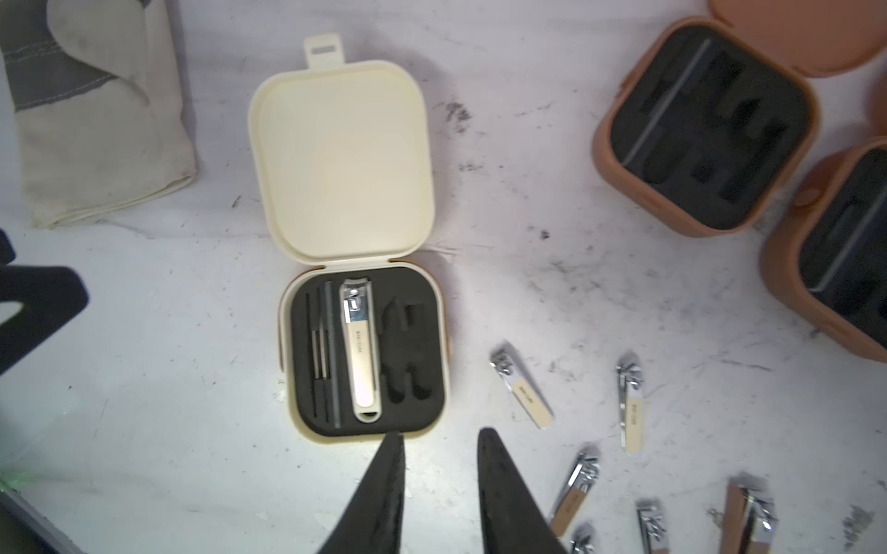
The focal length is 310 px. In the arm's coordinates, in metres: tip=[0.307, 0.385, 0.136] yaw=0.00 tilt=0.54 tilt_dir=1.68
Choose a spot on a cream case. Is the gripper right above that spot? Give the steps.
Cream case: at (341, 163)
Where the gripper would land: (450, 370)
Error right in the picture: about -0.069 m
Error up in the picture: about 0.121 m
Picture right, in the arm's axes = (cos(yaw), sin(yaw)) = (cos(0.00), sin(0.00)) = (1.000, 0.000)
Picture up, in the arm's axes = (-sin(yaw), cos(yaw)) = (0.000, 1.000)
Move = error right * picture right + error up * picture up = -0.069 * (1.000, 0.000) + 0.121 * (0.000, 1.000) = (-0.069, 0.121) m
New position = tip + move = (0.307, 0.385) + (-0.069, 0.121) = (0.238, 0.506) m
Length of the move = sqrt((-0.069)^2 + 0.121^2) = 0.139 m
Lined up (within 0.02 m)? 0.139 >= 0.02, so no
